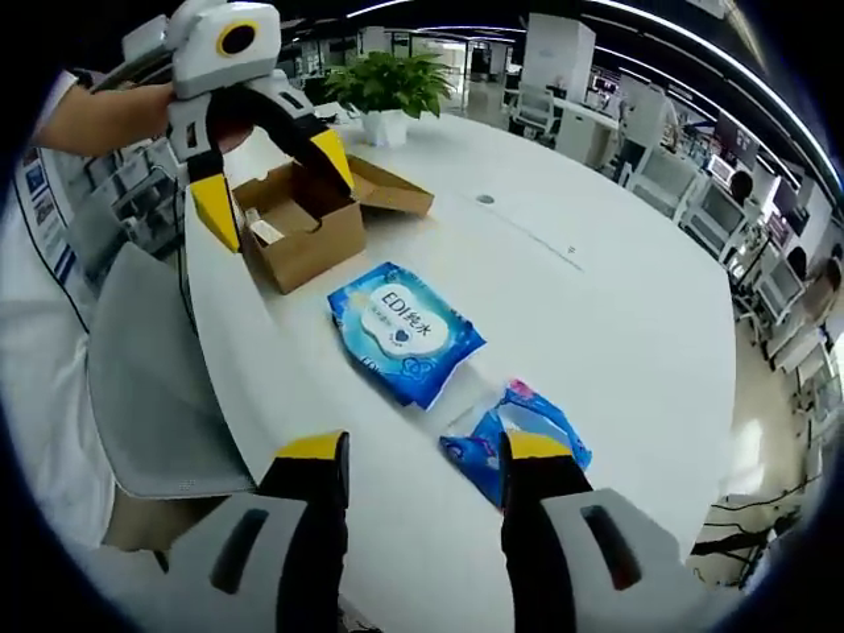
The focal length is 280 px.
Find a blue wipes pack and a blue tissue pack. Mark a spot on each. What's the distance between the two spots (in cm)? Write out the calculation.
Blue wipes pack: pixel (393, 322), depth ≈ 31.1 cm
Blue tissue pack: pixel (522, 409), depth ≈ 23.1 cm
Difference in the image plane ≈ 14.6 cm
Depth difference = 31.1 − 23.1 = 8.0 cm
Straight-line distance = √(difference in the image plane² + depth difference²) = √(14.6² + 8.0²) = 16.6 cm
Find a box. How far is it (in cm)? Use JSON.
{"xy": [280, 201], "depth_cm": 53.9}
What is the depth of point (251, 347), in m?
0.327
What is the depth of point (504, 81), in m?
3.897
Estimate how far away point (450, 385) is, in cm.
30.6
